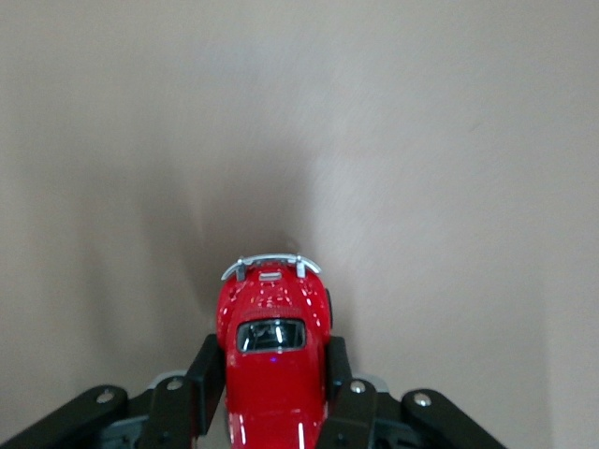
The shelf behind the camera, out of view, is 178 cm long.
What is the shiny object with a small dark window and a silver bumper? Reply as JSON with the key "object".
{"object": "toy car"}

From where this photo was taken, how far away is the surface at <310, 353>? Tell me briefly.
Maybe 13 centimeters.

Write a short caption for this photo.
Red toy car in a black gripper

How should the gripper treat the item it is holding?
Hold it by its sides with gentle, steady pressure so the paint isn't scratched and it doesn't slip.

Does the surface at <54, 174> lie farther from the camera than the red beetle toy at <273, 359>?
yes

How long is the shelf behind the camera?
The shelf behind the camera is 178 cm long.

In the actual world, the red beetle toy at <273, 359> is how far from the surface at <54, 174>? Tell me briefly.
Around 13 centimeters.

